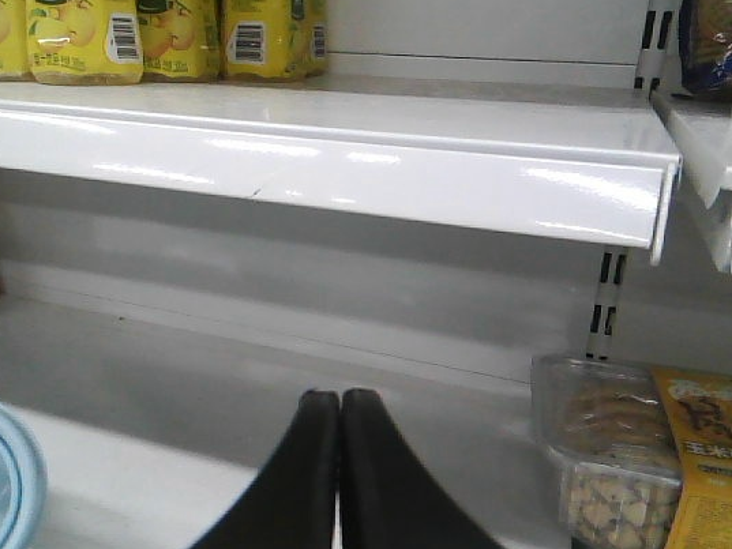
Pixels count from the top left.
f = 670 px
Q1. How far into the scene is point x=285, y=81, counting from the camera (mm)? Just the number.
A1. 522

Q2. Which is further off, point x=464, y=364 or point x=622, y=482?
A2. point x=464, y=364

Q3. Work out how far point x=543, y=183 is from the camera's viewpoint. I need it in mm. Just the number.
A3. 251

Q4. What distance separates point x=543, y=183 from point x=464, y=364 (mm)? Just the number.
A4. 441

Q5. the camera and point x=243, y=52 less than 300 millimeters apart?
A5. no

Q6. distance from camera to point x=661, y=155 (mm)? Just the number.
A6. 245

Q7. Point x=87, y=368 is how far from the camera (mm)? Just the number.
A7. 697

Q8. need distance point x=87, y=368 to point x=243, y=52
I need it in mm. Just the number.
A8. 381

